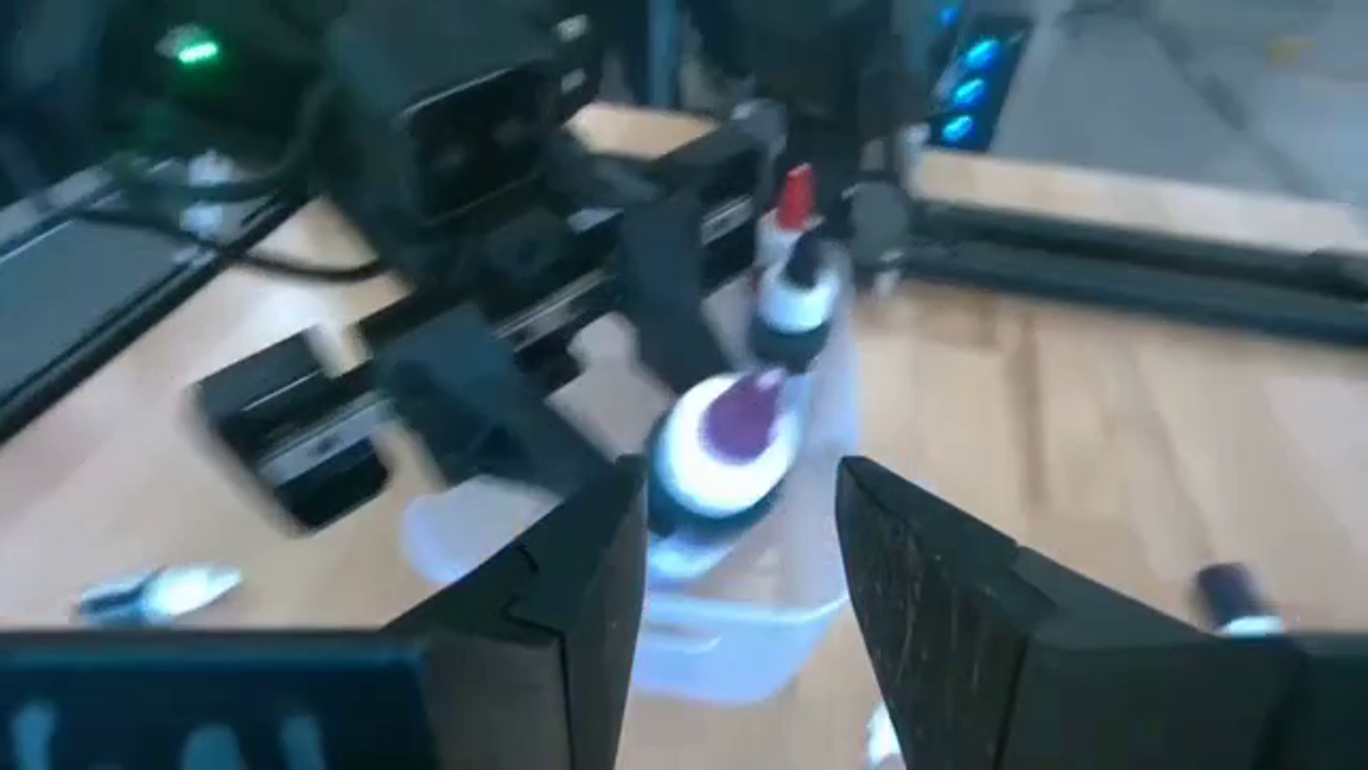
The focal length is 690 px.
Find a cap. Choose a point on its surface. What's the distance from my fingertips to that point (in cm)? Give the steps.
Where the fingertips would meet: pixel (752, 502), depth ≈ 10.9 cm
Cap: pixel (742, 413), depth ≈ 13.5 cm
Forward = object depth - fingertip depth = 13.5 - 10.9 = 2.6 cm
Right of the fingertips ≈ 0.1 cm
Down from the fingertips ≈ -1.3 cm
Total distance = √(forward² + right² + down²) = √(2.6² + 0.1² + (-1.3)²) = 2.9 cm
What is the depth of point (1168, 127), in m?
2.70
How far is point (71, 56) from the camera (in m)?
0.17
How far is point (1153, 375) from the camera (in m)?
0.38
